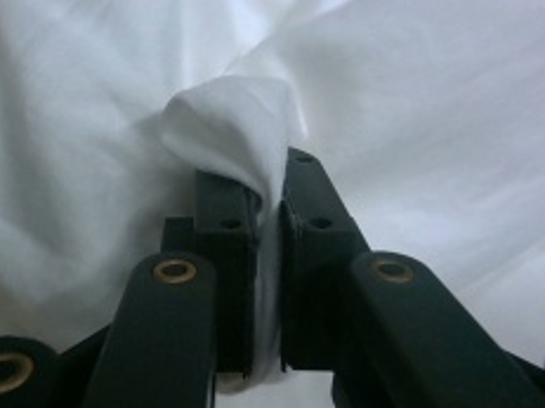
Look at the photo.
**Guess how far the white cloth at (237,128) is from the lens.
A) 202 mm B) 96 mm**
B) 96 mm

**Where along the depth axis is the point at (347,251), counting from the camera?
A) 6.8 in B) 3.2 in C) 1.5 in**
B) 3.2 in

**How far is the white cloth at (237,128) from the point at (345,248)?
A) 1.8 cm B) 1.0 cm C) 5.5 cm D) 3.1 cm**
D) 3.1 cm

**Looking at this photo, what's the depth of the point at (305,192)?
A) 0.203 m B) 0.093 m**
B) 0.093 m

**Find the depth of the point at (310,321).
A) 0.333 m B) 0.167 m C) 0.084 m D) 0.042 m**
C) 0.084 m

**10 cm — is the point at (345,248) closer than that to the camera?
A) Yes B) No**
A) Yes

